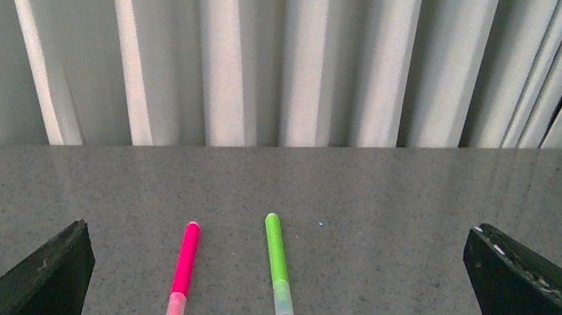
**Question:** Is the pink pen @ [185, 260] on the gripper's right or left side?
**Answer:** left

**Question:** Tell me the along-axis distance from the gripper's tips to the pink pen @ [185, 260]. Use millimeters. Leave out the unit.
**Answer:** 252

